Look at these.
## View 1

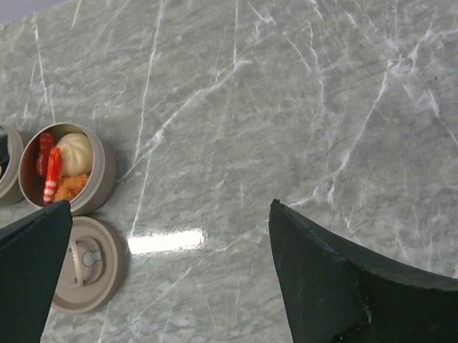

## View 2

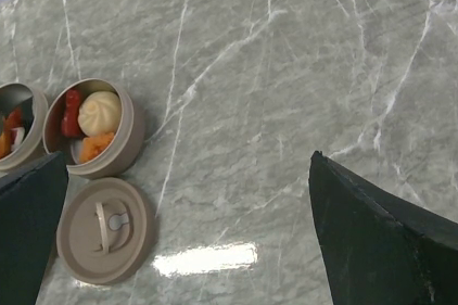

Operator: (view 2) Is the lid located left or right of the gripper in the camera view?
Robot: left
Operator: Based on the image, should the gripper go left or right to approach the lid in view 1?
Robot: left
